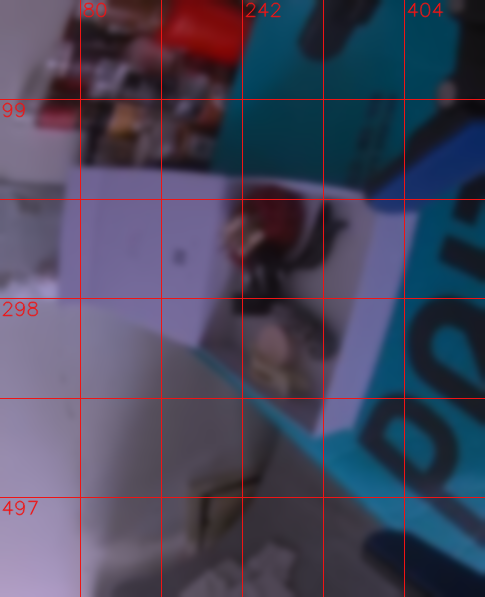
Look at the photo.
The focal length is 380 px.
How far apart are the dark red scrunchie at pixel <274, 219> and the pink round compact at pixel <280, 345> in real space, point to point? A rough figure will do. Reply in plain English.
Estimated: 14 centimetres.
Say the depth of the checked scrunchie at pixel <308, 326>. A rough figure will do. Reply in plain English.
41 centimetres, roughly.
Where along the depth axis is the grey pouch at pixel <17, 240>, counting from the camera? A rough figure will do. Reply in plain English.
About 55 centimetres from the camera.
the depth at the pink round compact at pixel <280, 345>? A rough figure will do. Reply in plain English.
44 centimetres or so.
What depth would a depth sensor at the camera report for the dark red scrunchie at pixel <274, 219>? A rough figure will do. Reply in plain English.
The depth is 42 centimetres.
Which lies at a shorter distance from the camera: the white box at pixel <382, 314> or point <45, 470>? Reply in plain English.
The white box at pixel <382, 314> is nearer.
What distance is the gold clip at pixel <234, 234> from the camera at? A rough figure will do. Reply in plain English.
Depth: 43 centimetres.
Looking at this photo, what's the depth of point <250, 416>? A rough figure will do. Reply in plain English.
The depth is 97 centimetres.
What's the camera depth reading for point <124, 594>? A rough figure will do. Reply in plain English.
Roughly 68 centimetres from the viewpoint.
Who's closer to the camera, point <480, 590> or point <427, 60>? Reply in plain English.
I'd say point <480, 590>.
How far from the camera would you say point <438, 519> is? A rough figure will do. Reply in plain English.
Somewhere near 29 centimetres.
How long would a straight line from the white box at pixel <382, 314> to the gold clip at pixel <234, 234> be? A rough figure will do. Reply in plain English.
Best guess: 19 centimetres.
